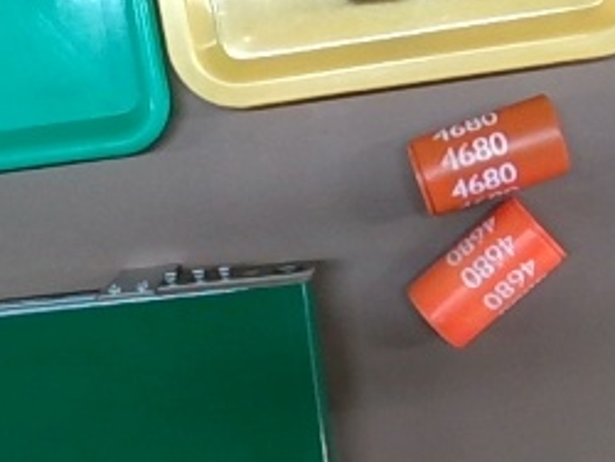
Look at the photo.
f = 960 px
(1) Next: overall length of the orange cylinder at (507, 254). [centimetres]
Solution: 8.0 centimetres.
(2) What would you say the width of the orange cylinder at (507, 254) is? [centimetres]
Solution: 4.5 centimetres.
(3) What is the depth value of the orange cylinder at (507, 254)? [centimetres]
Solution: 52.0 centimetres.
